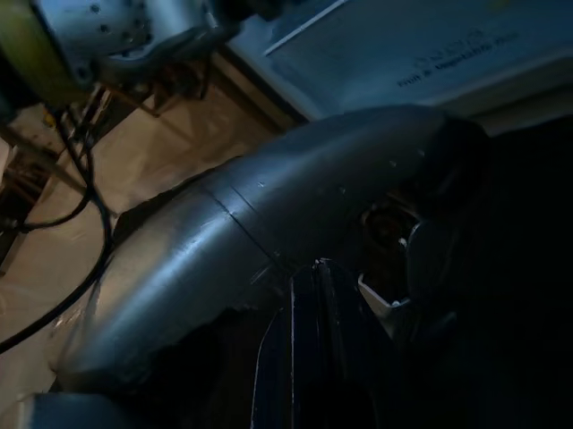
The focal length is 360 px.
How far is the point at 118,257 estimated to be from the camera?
23.0 cm

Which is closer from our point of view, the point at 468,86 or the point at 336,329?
the point at 336,329

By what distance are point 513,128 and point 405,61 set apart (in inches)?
7.38

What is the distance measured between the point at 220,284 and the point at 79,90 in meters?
0.160

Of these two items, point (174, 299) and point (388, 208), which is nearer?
point (174, 299)

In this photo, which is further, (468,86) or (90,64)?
(468,86)

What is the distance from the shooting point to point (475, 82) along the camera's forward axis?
0.508 metres

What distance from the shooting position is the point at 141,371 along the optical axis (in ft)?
0.689

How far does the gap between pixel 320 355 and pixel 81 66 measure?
0.803 ft

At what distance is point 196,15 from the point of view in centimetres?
25.2

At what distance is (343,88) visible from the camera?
0.599 meters

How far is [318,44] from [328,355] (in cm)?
52.7

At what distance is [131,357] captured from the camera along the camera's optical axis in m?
0.206

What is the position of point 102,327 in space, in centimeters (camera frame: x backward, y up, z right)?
(-20.6, -6.7, -10.6)

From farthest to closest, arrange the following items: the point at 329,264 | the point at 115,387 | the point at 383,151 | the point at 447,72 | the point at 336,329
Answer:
the point at 447,72
the point at 383,151
the point at 115,387
the point at 329,264
the point at 336,329

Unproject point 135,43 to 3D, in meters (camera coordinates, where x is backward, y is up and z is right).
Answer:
(-0.242, 0.112, -0.102)

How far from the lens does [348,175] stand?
24.7 centimetres

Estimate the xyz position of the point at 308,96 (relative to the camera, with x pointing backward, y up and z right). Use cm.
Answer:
(-62.5, 19.8, 3.7)

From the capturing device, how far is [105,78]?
24.9cm

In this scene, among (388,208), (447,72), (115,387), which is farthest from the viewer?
(447,72)

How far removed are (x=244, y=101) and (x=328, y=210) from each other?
2.427 ft

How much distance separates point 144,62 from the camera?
25.1cm

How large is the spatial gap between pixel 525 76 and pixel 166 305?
0.530 metres
